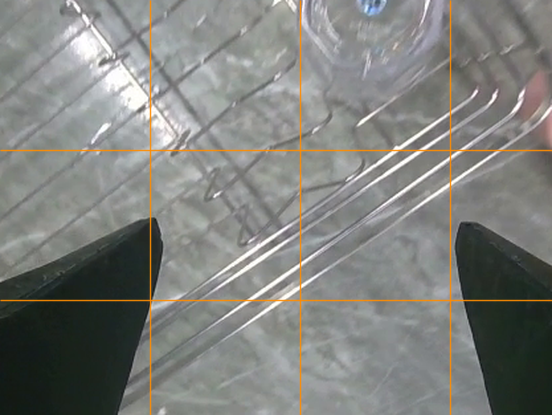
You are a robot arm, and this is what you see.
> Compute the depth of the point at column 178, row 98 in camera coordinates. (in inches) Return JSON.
{"value_in": 14.2}
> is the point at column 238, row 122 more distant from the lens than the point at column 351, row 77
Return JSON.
{"value": true}
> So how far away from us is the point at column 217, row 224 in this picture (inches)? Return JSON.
{"value_in": 14.9}
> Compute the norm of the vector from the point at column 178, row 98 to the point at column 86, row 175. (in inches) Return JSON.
{"value_in": 3.5}
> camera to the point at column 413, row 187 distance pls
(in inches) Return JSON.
{"value_in": 13.8}
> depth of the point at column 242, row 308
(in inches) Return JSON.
{"value_in": 15.4}
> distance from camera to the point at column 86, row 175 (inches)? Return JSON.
{"value_in": 15.1}
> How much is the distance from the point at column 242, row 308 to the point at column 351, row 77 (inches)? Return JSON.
{"value_in": 8.5}
